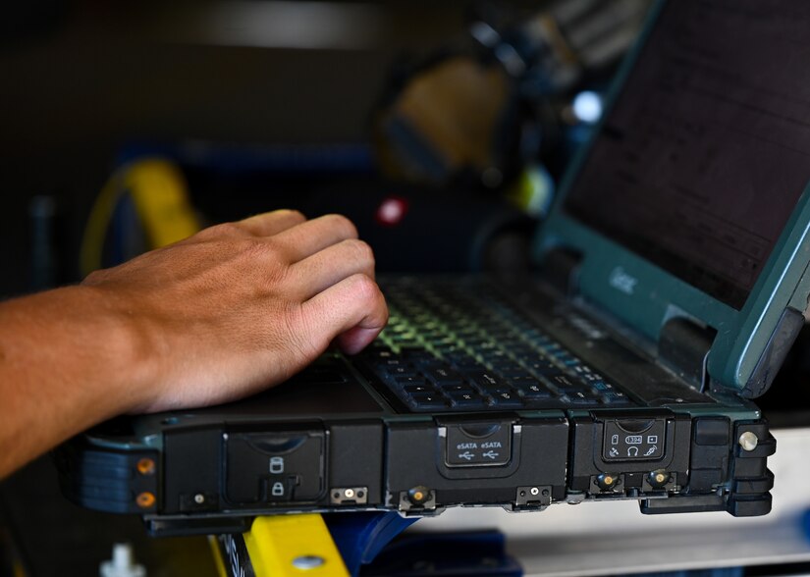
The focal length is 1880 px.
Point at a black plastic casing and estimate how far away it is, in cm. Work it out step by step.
Position in the image: (415, 468)
Endpoints: (62, 478), (774, 448)
Apparent size = √((774 - 62)² + (478 - 448)²) = 713 px
Real size ≈ 29.0 cm
Distance from the camera = focal length · real size / apparent size = 1880 · 29.0 / 713 = 76.5 cm
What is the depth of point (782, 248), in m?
0.816
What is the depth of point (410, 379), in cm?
82.1
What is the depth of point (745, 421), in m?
0.799
